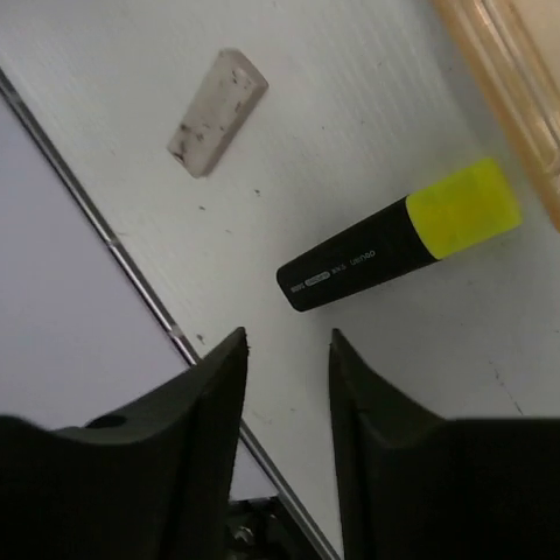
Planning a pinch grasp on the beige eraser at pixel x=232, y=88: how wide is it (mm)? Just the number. 22
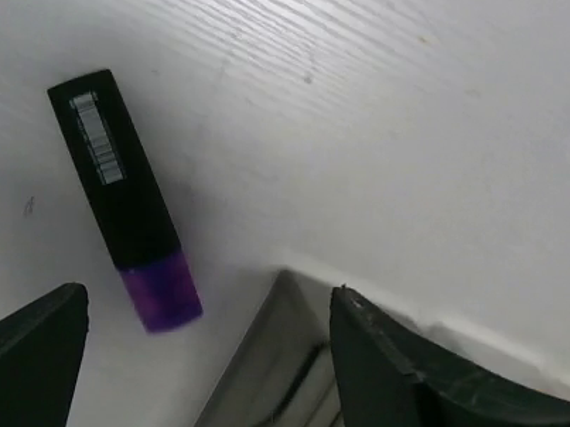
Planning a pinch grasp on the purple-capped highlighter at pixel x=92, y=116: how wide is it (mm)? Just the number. 25
